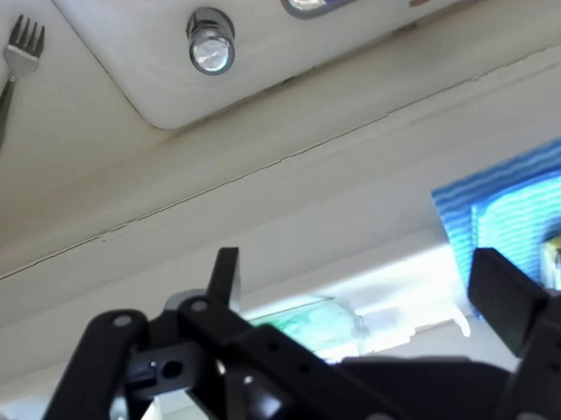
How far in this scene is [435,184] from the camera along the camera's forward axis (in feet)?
1.094

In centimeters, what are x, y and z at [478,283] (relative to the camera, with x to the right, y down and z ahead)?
(7.1, 2.6, 15.3)

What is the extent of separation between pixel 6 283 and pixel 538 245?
526 mm

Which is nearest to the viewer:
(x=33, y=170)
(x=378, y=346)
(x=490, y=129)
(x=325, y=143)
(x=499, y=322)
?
(x=499, y=322)

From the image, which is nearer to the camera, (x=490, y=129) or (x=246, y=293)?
(x=246, y=293)

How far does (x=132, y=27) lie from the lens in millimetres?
406

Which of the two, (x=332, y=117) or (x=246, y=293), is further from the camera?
(x=332, y=117)

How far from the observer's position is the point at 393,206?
1.084 ft

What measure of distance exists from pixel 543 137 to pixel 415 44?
0.166 meters

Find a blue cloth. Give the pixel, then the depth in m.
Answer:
(542, 199), 0.258 m

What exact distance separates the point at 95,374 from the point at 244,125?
40.2cm

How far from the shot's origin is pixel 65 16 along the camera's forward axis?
399 millimetres

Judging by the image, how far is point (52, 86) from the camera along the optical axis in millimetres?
443

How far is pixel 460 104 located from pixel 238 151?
0.221 metres

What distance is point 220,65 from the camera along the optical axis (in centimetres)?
38.9

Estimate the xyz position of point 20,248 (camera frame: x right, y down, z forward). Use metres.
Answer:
(-0.306, 0.046, 0.500)

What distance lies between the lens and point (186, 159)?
0.474 metres

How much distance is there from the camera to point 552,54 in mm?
398
